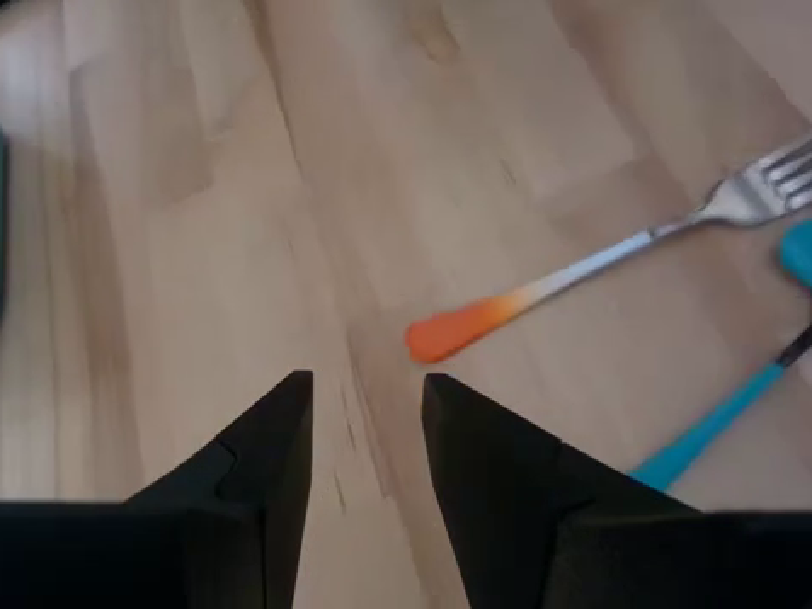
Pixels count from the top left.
Is the blue handle located at <666, 465> in the direction the gripper goes when it moves right in the camera image? Answer in JSON.
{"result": "yes"}
If the orange-handled fork located at <783, 182> were slid straight up to the top edge of the photo, would it still be in the left half? Answer in JSON.
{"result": "no"}
If I slice the image with a vertical cut through the gripper, which piece, right or left, would contain the blue handle located at <666, 465>? Answer in JSON.
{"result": "right"}
